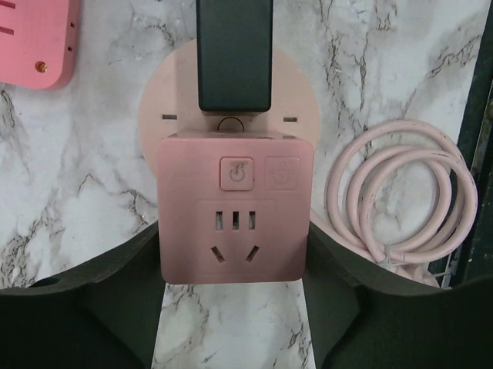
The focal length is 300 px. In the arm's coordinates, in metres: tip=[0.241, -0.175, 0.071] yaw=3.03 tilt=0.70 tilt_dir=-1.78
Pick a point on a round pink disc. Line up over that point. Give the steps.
Round pink disc: pixel (300, 100)
Spot straight below the gripper: (235, 226)
Offset right in the image: about 0.037 m
Offset up in the image: about 0.064 m
Image right, in the arm's axes = (cos(yaw), sin(yaw)) = (cos(3.03), sin(3.03)) = (-0.994, 0.111)
Image up, in the arm's axes = (-sin(yaw), cos(yaw)) = (-0.111, -0.994)
Move = offset right * image right + offset up * image up = 0.037 * (-0.994, 0.111) + 0.064 * (-0.111, -0.994) = (-0.044, -0.060) m
Goal = tip + move = (0.241, -0.175) + (-0.044, -0.060) = (0.197, -0.235) m
Length of the move = sqrt((-0.044)^2 + (-0.060)^2) = 0.074 m
Lined up to begin with (within 0.02 m)? 0.074 >= 0.02, so no
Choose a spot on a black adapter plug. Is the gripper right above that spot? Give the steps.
Black adapter plug: pixel (234, 54)
Spot straight below the gripper: (235, 226)
Offset right in the image: about 0.000 m
Offset up in the image: about 0.079 m
Image right, in the arm's axes = (cos(yaw), sin(yaw)) = (cos(3.03), sin(3.03)) = (-0.994, 0.111)
Image up, in the arm's axes = (-sin(yaw), cos(yaw)) = (-0.111, -0.994)
Move = offset right * image right + offset up * image up = 0.000 * (-0.994, 0.111) + 0.079 * (-0.111, -0.994) = (-0.009, -0.079) m
Goal = tip + move = (0.241, -0.175) + (-0.009, -0.079) = (0.232, -0.254) m
Length of the move = sqrt((-0.009)^2 + (-0.079)^2) = 0.080 m
Lined up (within 0.02 m)? 0.080 >= 0.02, so no
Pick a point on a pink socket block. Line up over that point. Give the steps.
Pink socket block: pixel (237, 207)
Spot straight below the gripper: (235, 226)
Offset right in the image: about 0.000 m
Offset up in the image: about 0.018 m
Image right, in the arm's axes = (cos(yaw), sin(yaw)) = (cos(3.03), sin(3.03)) = (-0.994, 0.111)
Image up, in the arm's axes = (-sin(yaw), cos(yaw)) = (-0.111, -0.994)
Move = offset right * image right + offset up * image up = 0.000 * (-0.994, 0.111) + 0.018 * (-0.111, -0.994) = (-0.002, -0.018) m
Goal = tip + move = (0.241, -0.175) + (-0.002, -0.018) = (0.239, -0.193) m
Length of the move = sqrt((-0.002)^2 + (-0.018)^2) = 0.018 m
Lined up to begin with (within 0.02 m)? 0.018 < 0.02, so yes
